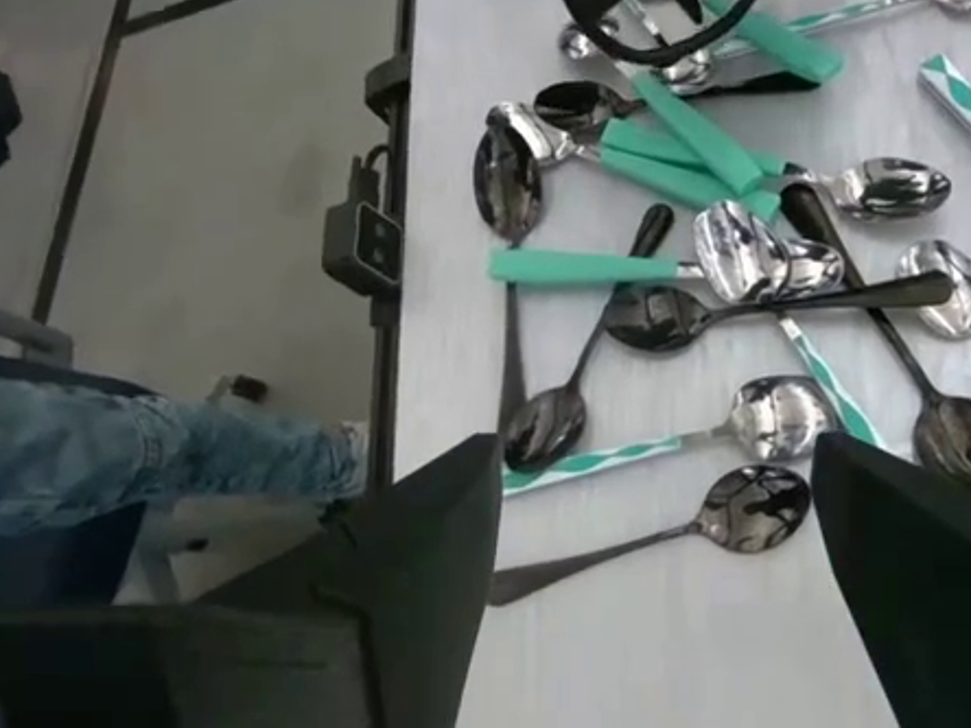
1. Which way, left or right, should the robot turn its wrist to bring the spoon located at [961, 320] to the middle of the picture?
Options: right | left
right
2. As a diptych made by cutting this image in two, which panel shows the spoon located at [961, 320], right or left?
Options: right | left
right
